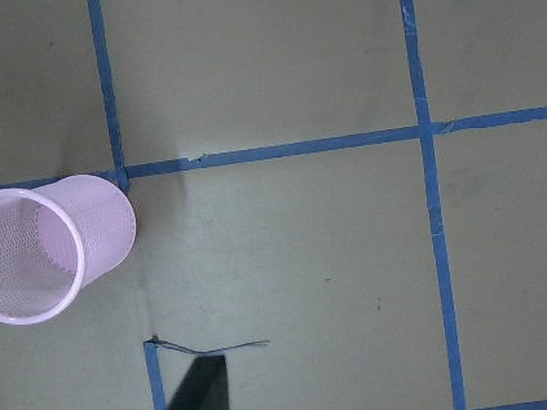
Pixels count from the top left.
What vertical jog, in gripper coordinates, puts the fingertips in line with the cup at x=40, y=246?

0.046 m down

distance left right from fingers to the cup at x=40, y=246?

0.258 m to the left

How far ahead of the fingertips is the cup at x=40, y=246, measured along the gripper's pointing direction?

approximately 0.288 m

